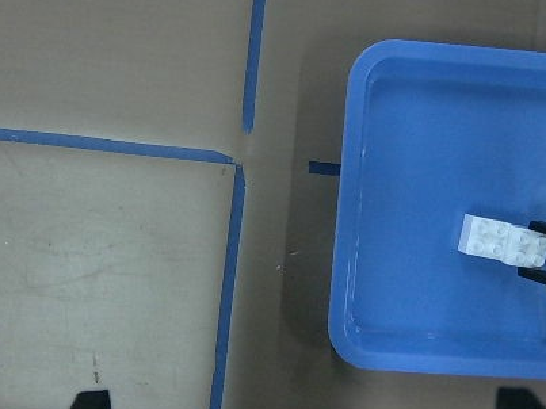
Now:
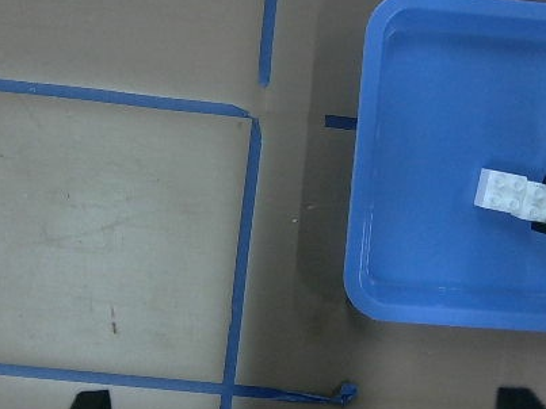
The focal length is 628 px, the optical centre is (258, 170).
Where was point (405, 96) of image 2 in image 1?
[389, 143]
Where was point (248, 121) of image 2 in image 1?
[232, 167]
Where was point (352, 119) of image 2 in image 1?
[336, 165]
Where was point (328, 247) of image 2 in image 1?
[313, 293]
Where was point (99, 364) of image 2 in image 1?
out of view
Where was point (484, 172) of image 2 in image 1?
[467, 218]
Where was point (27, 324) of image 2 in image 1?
[7, 374]
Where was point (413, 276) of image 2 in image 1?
[399, 323]
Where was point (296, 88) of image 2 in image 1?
[279, 135]
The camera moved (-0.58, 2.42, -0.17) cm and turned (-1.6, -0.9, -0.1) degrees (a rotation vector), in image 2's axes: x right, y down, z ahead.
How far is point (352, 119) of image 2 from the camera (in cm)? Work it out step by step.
In image 1: (336, 165)
Lens distortion: small
Corrected for the turn = (336, 165) rotated by (1.6, 0.9, 0.1) degrees = (346, 148)
Parallax in y = 148 - 119 = 29 px
Pixels from centre = 148 - 170 = -22 px
Depth = (focal length * move down - pixels from centre * move ahead) / parallax = (628 * 2.42 - (-22) * (-0.17)) / 29 = (1519.76 - 3.74) / 29 = 1516.02 / 29 = 52.3 cm
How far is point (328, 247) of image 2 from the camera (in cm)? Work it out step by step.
In image 1: (313, 293)
Lens distortion: small
Corrected for the turn = (313, 293) rotated by (1.6, 0.9, 0.1) degrees = (322, 275)
Parallax in y = 275 - 247 = 28 px
Pixels from centre = 275 - 170 = 105 px
Depth = (focal length * move down - pixels from centre * move ahead) / parallax = (628 * 2.42 - 105 * (-0.17)) / 28 = (1519.76 - (-17.85)) / 28 = 1537.61 / 28 = 54.9 cm
